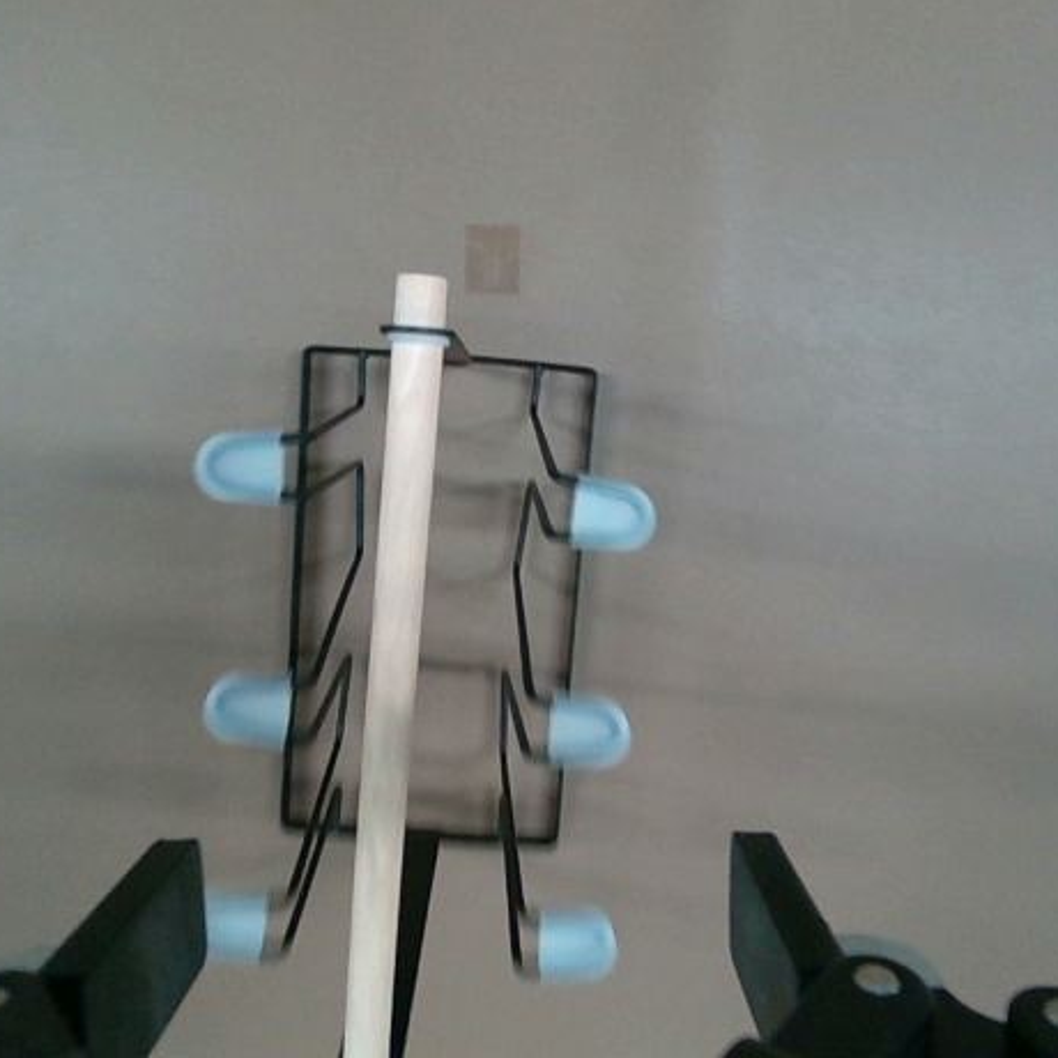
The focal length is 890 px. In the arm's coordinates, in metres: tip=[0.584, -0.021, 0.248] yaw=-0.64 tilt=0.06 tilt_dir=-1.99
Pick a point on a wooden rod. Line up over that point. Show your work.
Wooden rod: pixel (410, 449)
Where the gripper would land: (498, 572)
Offset right in the picture: about -0.017 m
Offset up in the picture: about 0.070 m
Picture right, in the arm's axes = (cos(yaw), sin(yaw)) = (cos(-0.64), sin(-0.64)) = (0.802, -0.597)
Picture up, in the arm's axes = (-sin(yaw), cos(yaw)) = (0.597, 0.802)
Move = offset right * picture right + offset up * picture up = -0.017 * (0.802, -0.597) + 0.070 * (0.597, 0.802) = (0.028, 0.066) m
New position = tip + move = (0.584, -0.021) + (0.028, 0.066) = (0.612, 0.045) m
Distance to move = sqrt(0.028^2 + 0.066^2) = 0.072 m
Lined up already (within 0.02 m)? 0.072 >= 0.02, so no
